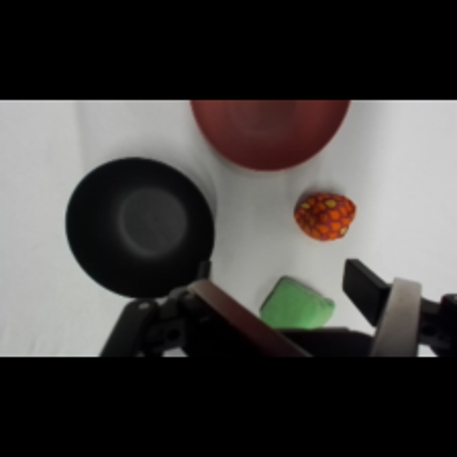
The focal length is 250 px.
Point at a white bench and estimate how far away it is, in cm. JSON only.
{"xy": [41, 205], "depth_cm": 34.3}
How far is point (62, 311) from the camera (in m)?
0.382
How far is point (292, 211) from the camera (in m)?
0.351
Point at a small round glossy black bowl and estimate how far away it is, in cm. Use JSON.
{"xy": [139, 225], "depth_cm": 35.0}
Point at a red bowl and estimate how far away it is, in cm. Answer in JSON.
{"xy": [270, 131], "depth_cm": 32.2}
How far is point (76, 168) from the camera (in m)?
0.333
